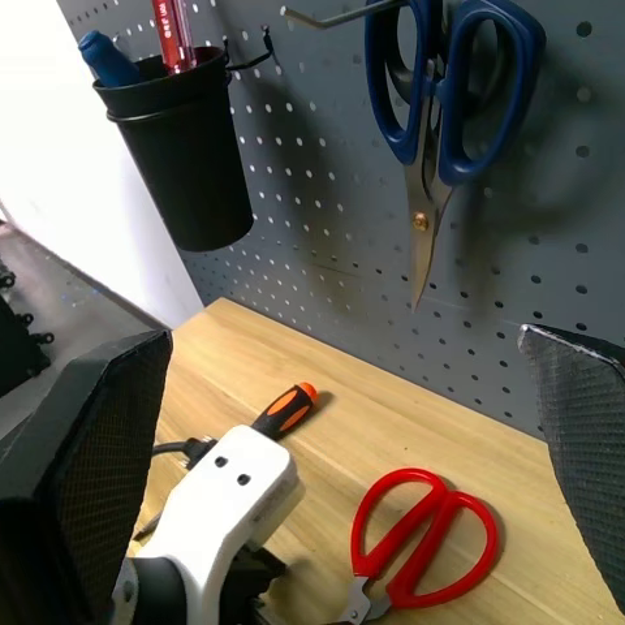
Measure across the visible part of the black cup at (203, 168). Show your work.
True size ≈ 13.5 cm
Edges: (153, 58), (236, 239)
Size in pixels = √((236 - 153)² + (239 - 58)²) = 199 px
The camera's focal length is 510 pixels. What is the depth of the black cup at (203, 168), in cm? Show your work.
Depth = focal length · true size / size in pixels = 510 · 13.5 / 199 = 34.6 cm
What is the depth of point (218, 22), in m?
0.348
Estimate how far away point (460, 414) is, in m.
0.385
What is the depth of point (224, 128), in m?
0.335
